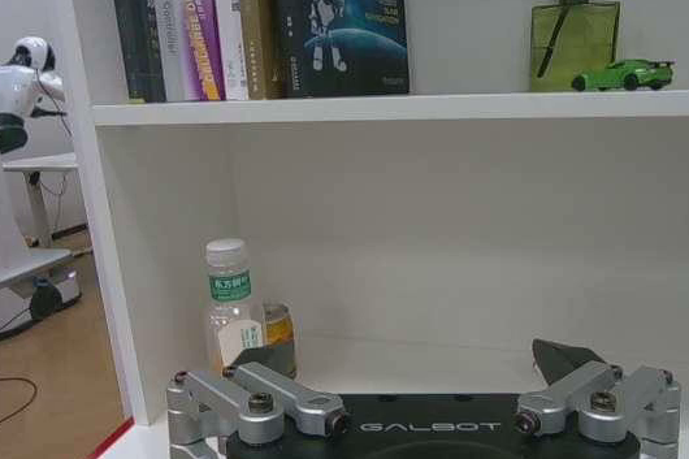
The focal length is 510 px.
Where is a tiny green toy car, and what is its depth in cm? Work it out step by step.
Position in the image: (623, 73)
Edges: (573, 77), (673, 73)
Size in pixels = √((673 − 573)² + (77 − 73)²) = 100 px
True size ≈ 7.8 cm
Depth = focal length × true size / size in pixels = 510 × 7.8 / 100 = 39.8 cm
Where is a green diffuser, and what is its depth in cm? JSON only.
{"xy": [571, 40], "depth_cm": 55.1}
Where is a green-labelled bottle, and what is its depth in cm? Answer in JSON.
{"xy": [233, 310], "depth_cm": 52.4}
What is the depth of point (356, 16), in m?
0.529
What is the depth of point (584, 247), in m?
0.640
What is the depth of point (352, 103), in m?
0.410
